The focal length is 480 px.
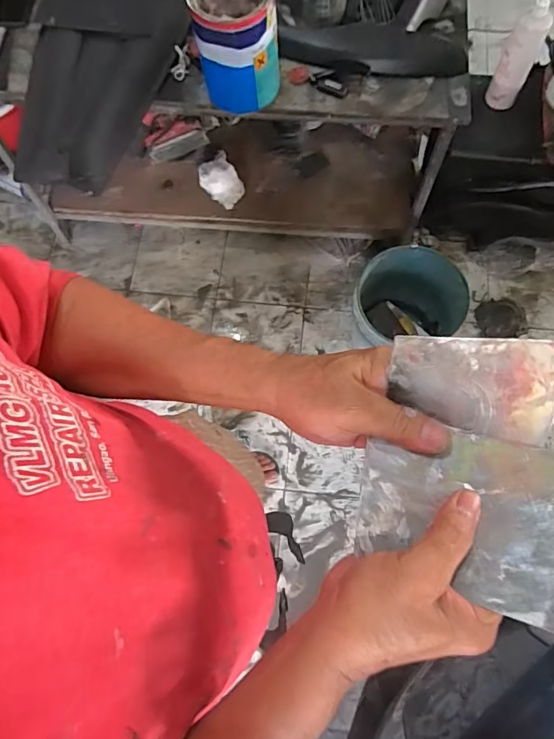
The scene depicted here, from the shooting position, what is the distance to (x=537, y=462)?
280 millimetres

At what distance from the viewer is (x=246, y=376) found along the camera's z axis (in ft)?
1.120

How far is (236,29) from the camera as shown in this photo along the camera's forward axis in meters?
0.970

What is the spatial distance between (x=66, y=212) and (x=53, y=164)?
57.3cm

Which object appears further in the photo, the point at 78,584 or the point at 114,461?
the point at 114,461

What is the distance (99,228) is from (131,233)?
0.141 m

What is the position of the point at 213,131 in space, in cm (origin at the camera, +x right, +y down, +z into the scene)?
(-21.7, -81.6, 171.0)

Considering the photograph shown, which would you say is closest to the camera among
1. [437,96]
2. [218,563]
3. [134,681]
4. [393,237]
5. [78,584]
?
[78,584]

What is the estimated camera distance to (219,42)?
37.79 inches

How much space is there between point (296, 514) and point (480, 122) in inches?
51.19

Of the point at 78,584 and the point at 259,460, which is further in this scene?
the point at 259,460

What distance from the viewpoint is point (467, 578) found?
0.858 ft

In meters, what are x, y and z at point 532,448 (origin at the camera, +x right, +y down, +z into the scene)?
(0.155, 0.048, 0.284)

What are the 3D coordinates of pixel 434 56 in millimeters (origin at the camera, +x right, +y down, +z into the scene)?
(365, -720, 1141)

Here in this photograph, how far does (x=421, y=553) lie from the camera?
0.822 ft

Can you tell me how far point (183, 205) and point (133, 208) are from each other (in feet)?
0.522

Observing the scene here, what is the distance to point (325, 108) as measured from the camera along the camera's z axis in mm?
1122

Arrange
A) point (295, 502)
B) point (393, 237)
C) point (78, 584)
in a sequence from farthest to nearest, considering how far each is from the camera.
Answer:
point (393, 237) > point (295, 502) > point (78, 584)

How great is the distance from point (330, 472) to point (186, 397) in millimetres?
1156

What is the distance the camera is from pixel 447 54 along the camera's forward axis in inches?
44.76

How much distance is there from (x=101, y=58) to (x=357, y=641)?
1345 mm

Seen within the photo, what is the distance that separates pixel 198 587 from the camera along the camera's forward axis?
32.0 centimetres

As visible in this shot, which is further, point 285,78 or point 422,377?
point 285,78
